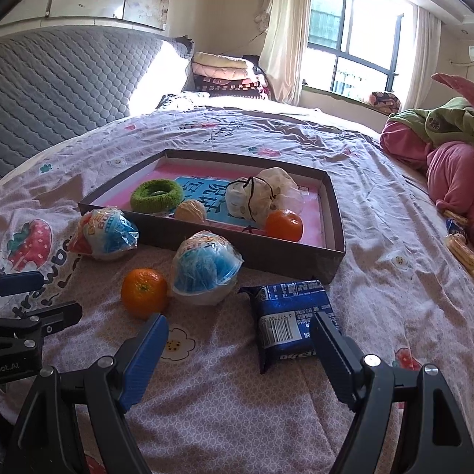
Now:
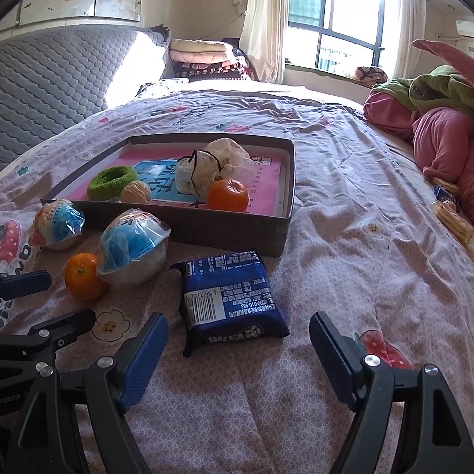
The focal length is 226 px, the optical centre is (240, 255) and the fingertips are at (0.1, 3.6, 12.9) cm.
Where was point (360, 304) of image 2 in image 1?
[394, 326]
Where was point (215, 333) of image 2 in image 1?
[289, 352]
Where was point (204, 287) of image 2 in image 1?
[279, 311]
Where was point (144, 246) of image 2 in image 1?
[229, 270]
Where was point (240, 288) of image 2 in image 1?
[310, 312]
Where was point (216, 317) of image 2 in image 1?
[293, 338]
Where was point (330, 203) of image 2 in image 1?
[363, 236]
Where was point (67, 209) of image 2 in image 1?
[121, 220]
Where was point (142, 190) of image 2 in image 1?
[200, 209]
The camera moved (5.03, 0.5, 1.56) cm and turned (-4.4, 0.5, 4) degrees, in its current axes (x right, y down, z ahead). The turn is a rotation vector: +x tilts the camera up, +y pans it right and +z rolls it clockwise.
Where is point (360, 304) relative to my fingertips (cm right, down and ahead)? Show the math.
Match in image 1: (394, 326)
Lens distortion: too large to triangulate
Estimated depth: about 15.1 cm
Right of the camera: about 9.1 cm
Down from the camera: about 3.7 cm
From the fingertips = (right, down, depth) - fingertips = (9.1, 3.7, 15.1) - (0.1, 3.6, 12.9) = (9.0, 0.1, 2.2) cm
Is that point where the fingertips would close? no
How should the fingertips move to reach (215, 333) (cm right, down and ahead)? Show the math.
Match in image 1: (289, 352)
Lens distortion: too large to triangulate
Estimated depth: about 12.4 cm
Right of the camera: about -1.5 cm
Down from the camera: about 4.5 cm
From the fingertips = (right, down, depth) - fingertips = (-1.5, 4.5, 12.4) - (0.1, 3.6, 12.9) = (-1.6, 0.9, -0.5) cm
Is that point where the fingertips would close? yes
